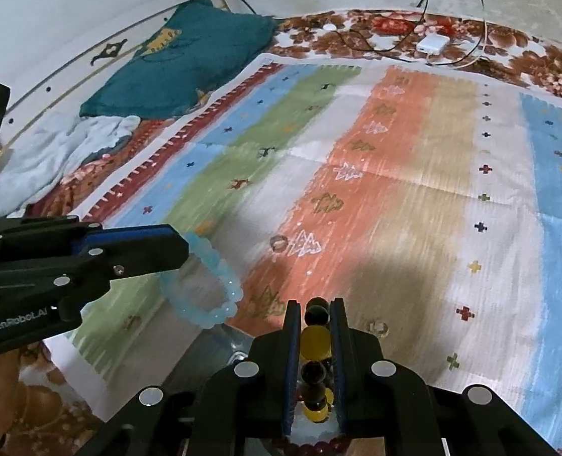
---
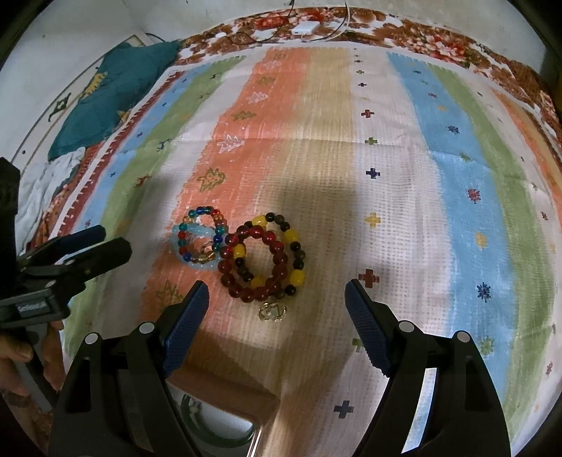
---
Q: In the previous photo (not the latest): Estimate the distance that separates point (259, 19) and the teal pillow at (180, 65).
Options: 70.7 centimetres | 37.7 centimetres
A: 37.7 centimetres
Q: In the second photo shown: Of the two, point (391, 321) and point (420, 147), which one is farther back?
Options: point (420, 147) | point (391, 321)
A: point (420, 147)
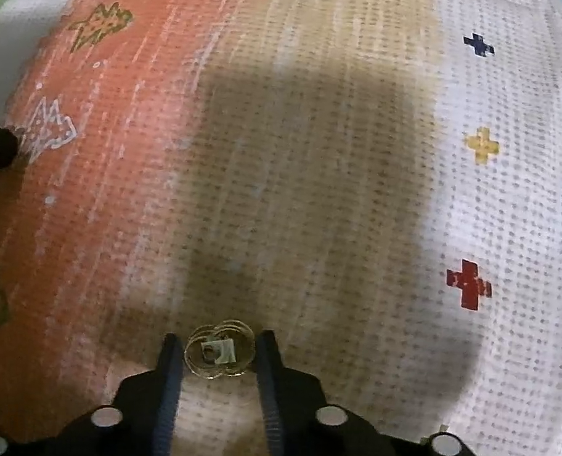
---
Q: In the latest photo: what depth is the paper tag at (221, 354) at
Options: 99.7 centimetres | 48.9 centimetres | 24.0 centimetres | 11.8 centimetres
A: 11.8 centimetres
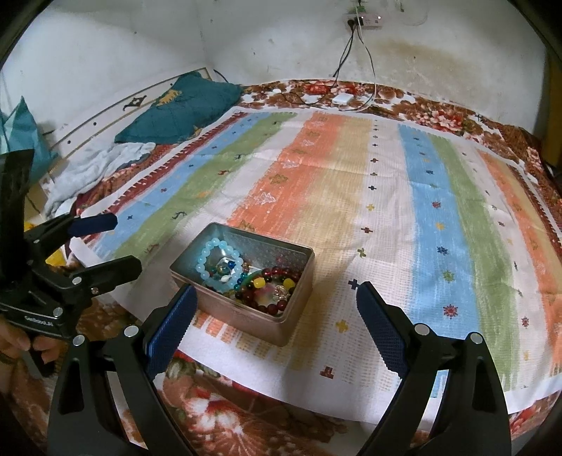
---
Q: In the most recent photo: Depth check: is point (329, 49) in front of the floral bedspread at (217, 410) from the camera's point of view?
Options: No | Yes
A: No
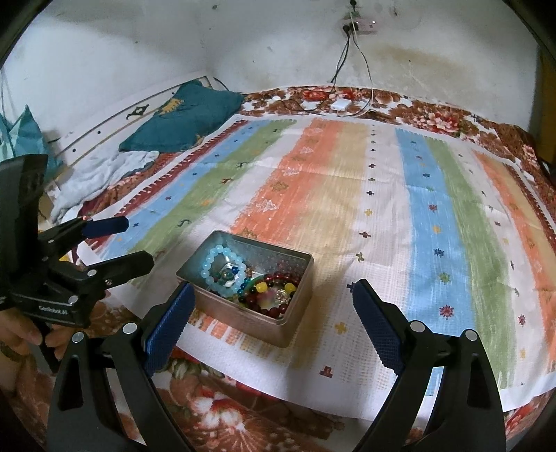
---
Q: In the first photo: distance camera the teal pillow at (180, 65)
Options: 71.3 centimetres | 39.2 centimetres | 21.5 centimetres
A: 71.3 centimetres
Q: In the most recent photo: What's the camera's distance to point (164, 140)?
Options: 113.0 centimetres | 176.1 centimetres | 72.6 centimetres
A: 72.6 centimetres
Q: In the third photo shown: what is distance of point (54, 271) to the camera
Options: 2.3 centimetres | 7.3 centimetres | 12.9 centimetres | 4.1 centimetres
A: 12.9 centimetres
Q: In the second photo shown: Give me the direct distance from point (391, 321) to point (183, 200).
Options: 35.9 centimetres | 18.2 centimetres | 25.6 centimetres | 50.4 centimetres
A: 25.6 centimetres
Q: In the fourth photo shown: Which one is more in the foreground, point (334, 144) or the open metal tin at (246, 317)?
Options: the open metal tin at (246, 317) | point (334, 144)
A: the open metal tin at (246, 317)
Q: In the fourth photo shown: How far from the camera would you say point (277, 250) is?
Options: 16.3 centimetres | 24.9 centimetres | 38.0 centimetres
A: 24.9 centimetres
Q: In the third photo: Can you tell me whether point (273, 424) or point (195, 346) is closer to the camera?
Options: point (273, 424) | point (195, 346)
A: point (273, 424)
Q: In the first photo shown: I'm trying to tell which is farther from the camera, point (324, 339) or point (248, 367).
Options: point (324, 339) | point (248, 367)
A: point (324, 339)
